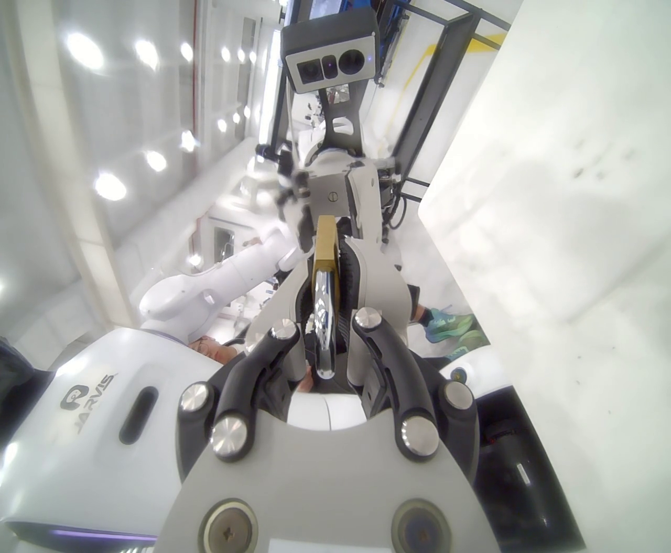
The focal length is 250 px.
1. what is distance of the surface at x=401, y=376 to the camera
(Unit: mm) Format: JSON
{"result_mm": 71}
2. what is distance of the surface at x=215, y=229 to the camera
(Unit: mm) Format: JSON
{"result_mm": 5251}
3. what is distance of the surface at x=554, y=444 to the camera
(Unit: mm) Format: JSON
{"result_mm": 207}
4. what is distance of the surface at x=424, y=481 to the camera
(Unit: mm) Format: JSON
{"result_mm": 52}
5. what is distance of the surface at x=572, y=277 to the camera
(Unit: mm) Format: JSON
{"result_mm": 227}
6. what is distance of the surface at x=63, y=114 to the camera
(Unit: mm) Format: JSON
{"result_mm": 2213}
